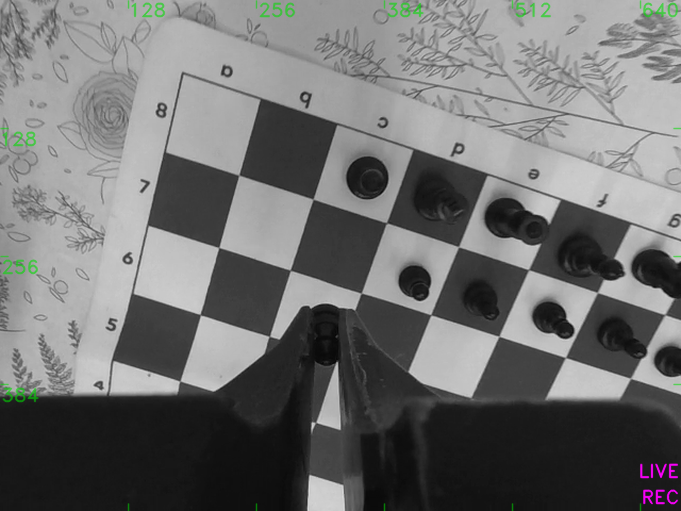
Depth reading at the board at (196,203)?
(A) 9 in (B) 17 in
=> (A) 9 in
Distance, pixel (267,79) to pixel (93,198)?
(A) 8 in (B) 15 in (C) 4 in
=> (C) 4 in
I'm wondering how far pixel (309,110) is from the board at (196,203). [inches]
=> 3 in.
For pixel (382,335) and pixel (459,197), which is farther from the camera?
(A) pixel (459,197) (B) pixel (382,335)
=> (B) pixel (382,335)
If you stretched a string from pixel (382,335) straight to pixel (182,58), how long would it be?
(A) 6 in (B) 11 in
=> (A) 6 in
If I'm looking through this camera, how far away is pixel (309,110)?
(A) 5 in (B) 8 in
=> (B) 8 in
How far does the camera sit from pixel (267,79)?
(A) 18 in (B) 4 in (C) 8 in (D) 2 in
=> (C) 8 in
